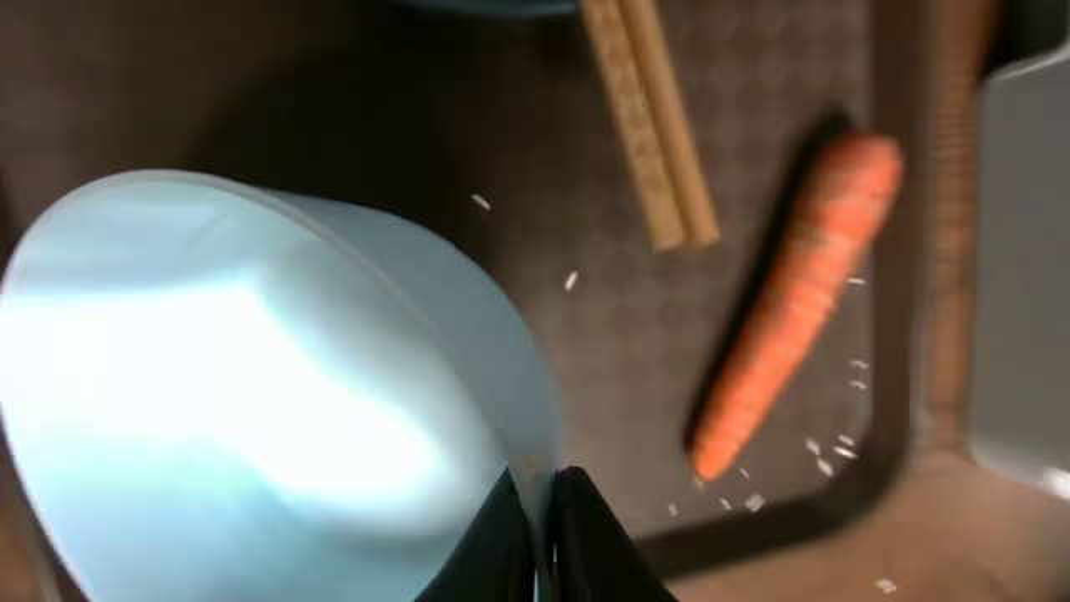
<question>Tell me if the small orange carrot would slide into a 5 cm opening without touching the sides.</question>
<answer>yes</answer>
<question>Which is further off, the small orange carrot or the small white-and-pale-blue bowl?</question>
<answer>small orange carrot</answer>
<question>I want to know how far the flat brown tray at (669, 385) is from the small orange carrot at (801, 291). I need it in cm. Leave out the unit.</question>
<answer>5</answer>
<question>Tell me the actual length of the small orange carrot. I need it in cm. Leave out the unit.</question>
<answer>13</answer>
